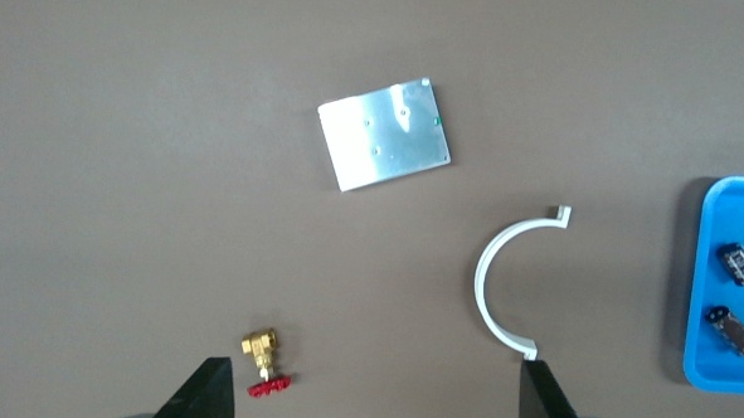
Operator: Determine how far the end effector tips are from the silver plate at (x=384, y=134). Give it in inches. Round it.
Robot: 16 inches
